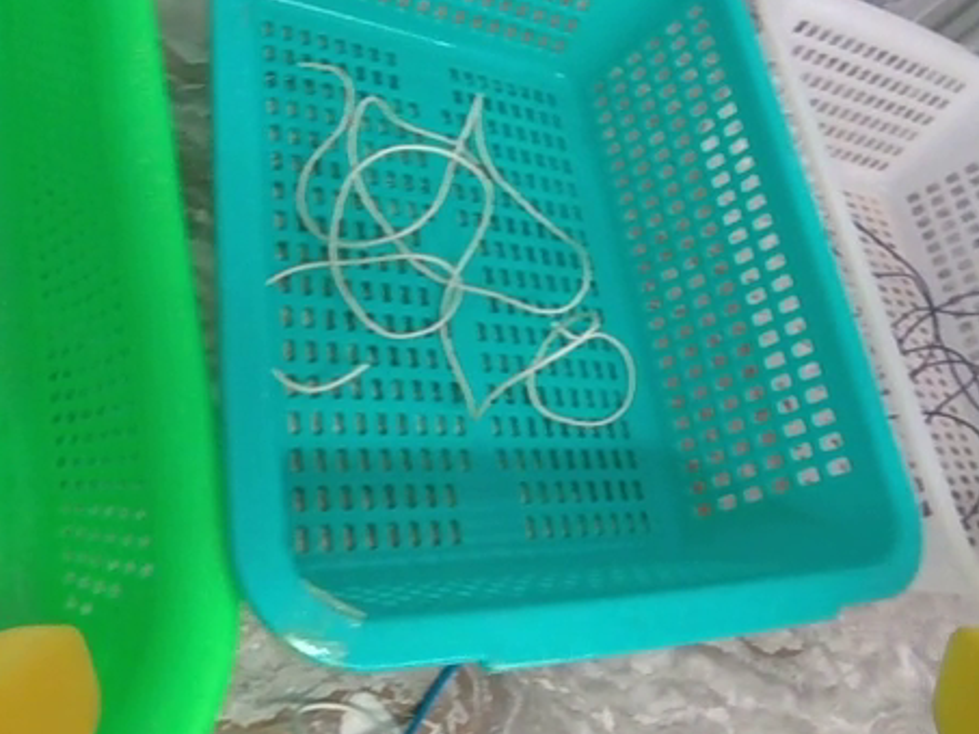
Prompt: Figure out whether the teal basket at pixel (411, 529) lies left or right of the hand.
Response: Left.

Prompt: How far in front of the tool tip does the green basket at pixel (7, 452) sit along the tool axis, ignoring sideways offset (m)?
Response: 0.161 m.

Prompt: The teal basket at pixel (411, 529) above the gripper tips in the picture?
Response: Yes.

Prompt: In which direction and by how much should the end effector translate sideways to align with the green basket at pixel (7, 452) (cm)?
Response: Left by 16.2 cm.

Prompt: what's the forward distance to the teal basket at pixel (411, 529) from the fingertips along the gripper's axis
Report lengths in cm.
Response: 20.4 cm.

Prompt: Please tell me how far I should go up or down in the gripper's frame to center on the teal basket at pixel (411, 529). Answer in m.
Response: Down by 0.134 m.

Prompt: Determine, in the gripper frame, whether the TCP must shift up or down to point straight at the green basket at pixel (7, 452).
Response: Down.

